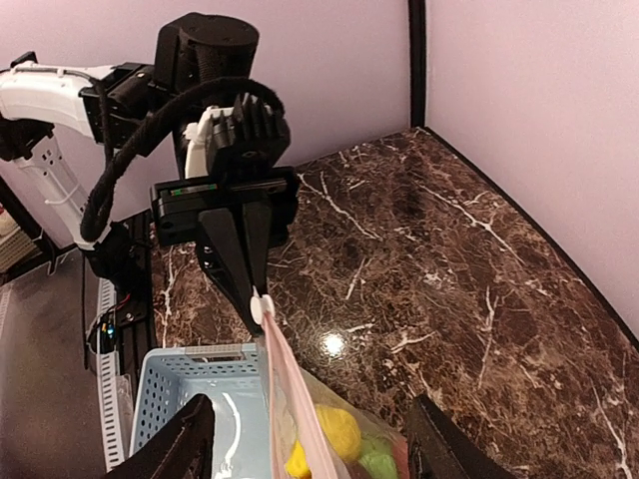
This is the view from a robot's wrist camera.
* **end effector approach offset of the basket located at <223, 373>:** 0.262 m.
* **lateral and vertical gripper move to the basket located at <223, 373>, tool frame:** Left 0.125 m / down 0.277 m.
